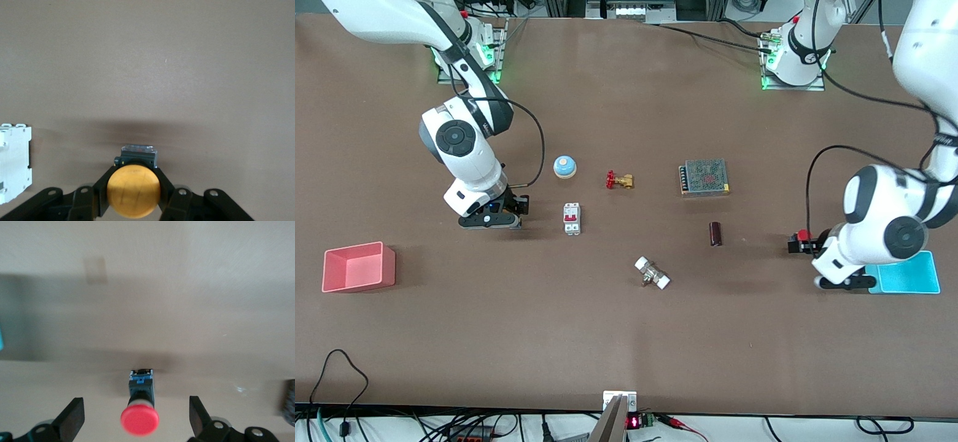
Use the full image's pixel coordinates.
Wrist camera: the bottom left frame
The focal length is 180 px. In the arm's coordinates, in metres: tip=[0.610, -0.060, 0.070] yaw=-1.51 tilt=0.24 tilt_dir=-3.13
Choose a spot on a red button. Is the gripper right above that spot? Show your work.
Red button: pixel (140, 419)
Spot straight below the gripper: (142, 359)
Offset right in the image ≈ 0.000 m
Offset up in the image ≈ -0.030 m
Image right, in the arm's axes = (cos(yaw), sin(yaw)) = (cos(-1.51), sin(-1.51)) = (0.061, -0.998)
Image up, in the arm's axes = (-sin(yaw), cos(yaw)) = (0.998, 0.061)
Move = offset right * image right + offset up * image up = 0.000 * (0.061, -0.998) + (-0.030) * (0.998, 0.061) = (-0.030, -0.002) m
Goal = tip + move = (0.610, -0.060) + (-0.030, -0.002) = (0.580, -0.062) m
Length of the move = sqrt((-0.030)^2 + (-0.002)^2) = 0.030 m
Lined up (within 0.02 m)? 0.030 >= 0.02, so no
